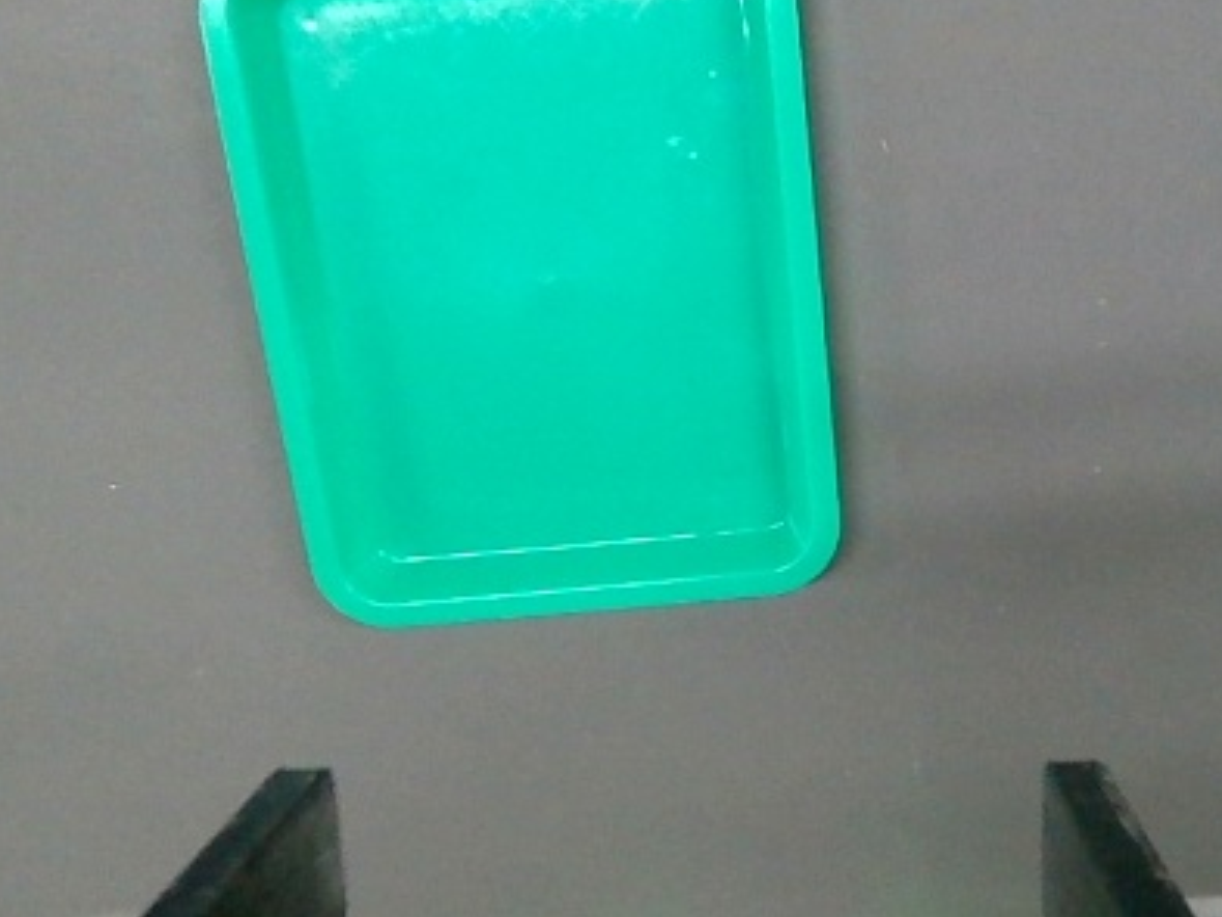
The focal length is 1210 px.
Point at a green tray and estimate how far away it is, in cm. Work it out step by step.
Pixel: (517, 135)
Endpoints: (251, 285), (815, 234)
Size in the image = √((815 - 251)² + (285 - 234)²) = 566 px
Physical size ≈ 26.4 cm
Depth = focal length · physical size / size in the image = 1210 · 26.4 / 566 = 56.4 cm
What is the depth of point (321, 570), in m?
0.595
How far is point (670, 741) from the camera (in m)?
0.653
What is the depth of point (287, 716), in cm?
64.9
